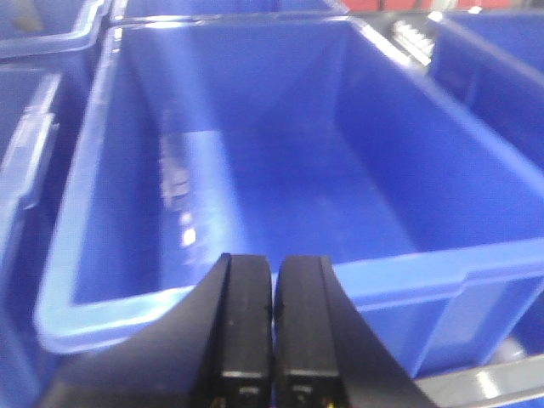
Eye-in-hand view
Of point [22, 371] and point [502, 359], the one in front from the camera's view is point [22, 371].
Between point [326, 348] and point [27, 148], the one that comes first in depth is point [326, 348].
Point [202, 273] lies at roughly 45cm from the camera.
In camera coordinates, point [399, 254] has a depth of 48cm.
Along the camera's viewing axis, point [63, 73] is 48cm out.
A string stretched from point [202, 273] to point [63, 73] would measure 27cm.
The vector from point [326, 348] to point [502, 359] has a length of 38cm.
